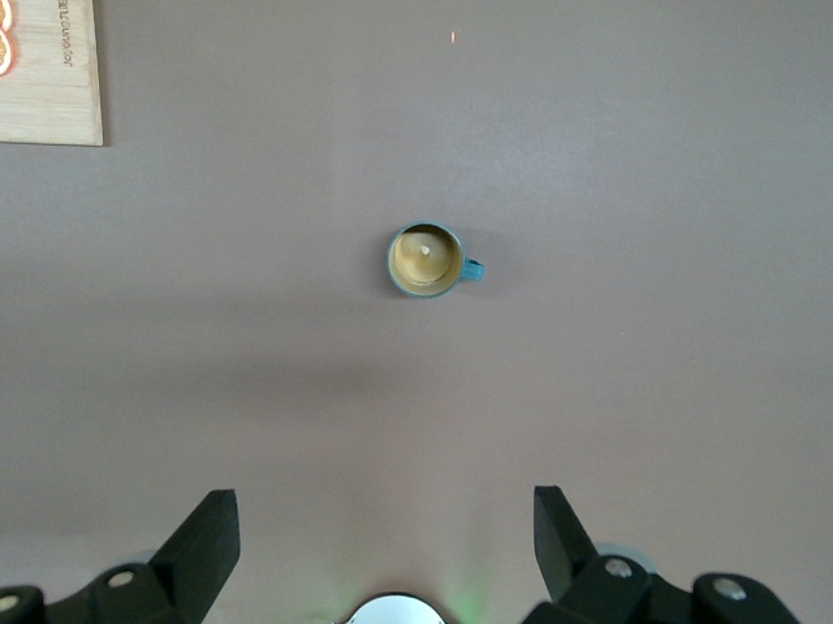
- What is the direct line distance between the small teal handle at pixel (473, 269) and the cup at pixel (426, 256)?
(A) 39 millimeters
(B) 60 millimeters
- (B)
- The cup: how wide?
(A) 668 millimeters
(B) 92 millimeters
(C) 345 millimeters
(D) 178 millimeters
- (B)
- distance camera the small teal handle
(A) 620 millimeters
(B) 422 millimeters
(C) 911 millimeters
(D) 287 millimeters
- (A)
